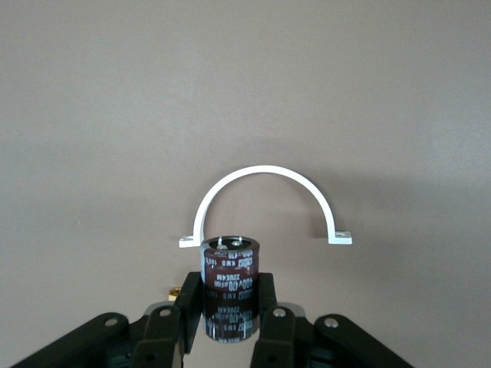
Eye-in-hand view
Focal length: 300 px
<question>The capacitor at (x=229, y=257) less wide than 0.5 inches?
1: Yes 2: No</question>
<answer>2</answer>
<question>What is the maximum extent of the capacitor at (x=229, y=257)?
1: 1.0 inches 2: 2.0 inches</question>
<answer>2</answer>
<question>What distance is there between the capacitor at (x=229, y=257) and the white curved plastic clamp at (x=334, y=237)?
1: 4.7 inches 2: 8.7 inches 3: 2.6 inches 4: 15.8 inches</question>
<answer>2</answer>
<question>Which one is closer to the lens, the capacitor at (x=229, y=257) or the white curved plastic clamp, in this image?
1: the white curved plastic clamp 2: the capacitor</question>
<answer>2</answer>
